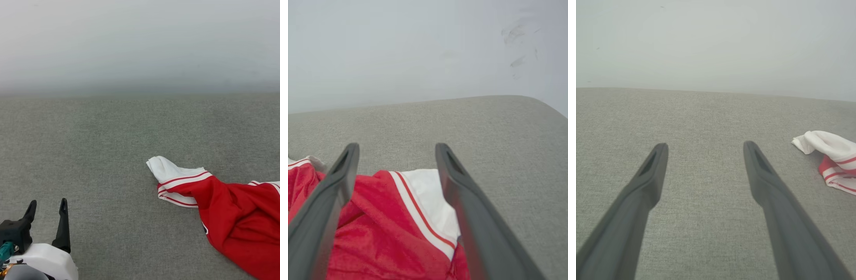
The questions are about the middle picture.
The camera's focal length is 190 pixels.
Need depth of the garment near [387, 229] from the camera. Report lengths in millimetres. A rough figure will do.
Approximately 178 mm.

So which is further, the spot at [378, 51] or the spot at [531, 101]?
Farther: the spot at [378, 51]

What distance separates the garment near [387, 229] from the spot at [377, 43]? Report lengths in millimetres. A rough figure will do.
It's about 534 mm.

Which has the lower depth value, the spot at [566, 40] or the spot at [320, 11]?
The spot at [320, 11] is nearer the lens.

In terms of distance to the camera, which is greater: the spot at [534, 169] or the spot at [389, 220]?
The spot at [534, 169] is further away.

